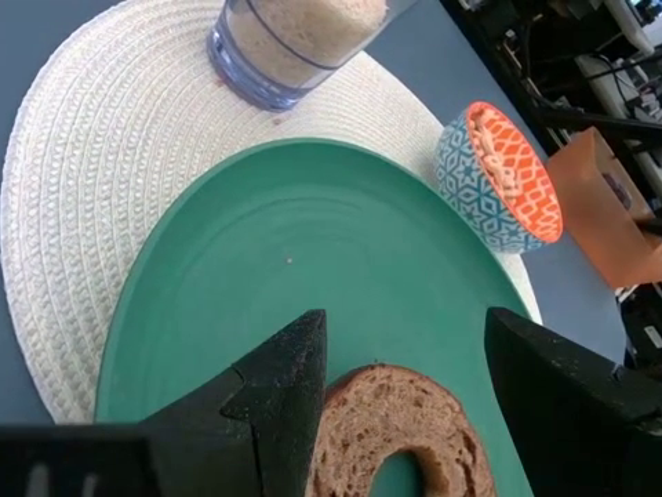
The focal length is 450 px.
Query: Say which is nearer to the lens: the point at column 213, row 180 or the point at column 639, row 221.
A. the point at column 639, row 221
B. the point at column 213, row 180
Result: B. the point at column 213, row 180
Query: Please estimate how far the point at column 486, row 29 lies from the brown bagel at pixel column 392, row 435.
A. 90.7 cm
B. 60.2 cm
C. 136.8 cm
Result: B. 60.2 cm
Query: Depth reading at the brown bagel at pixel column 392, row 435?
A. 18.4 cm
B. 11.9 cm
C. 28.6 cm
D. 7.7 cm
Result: A. 18.4 cm
